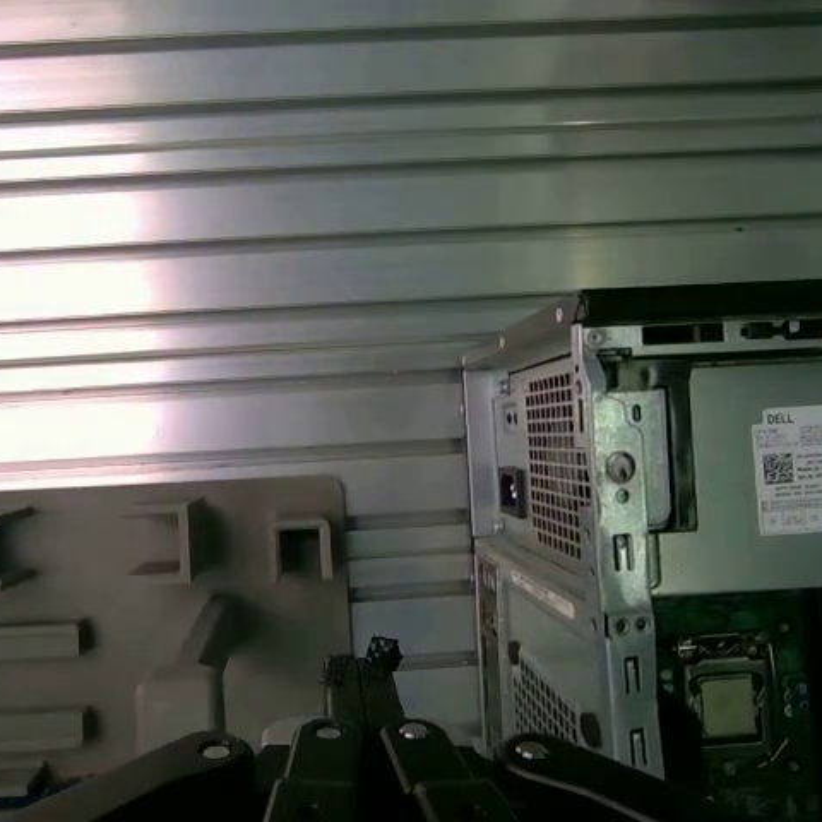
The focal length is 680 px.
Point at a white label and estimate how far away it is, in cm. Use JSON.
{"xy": [809, 449], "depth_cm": 22.6}
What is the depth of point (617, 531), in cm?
21.0
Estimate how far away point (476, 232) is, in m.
0.385
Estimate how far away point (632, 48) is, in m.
0.390
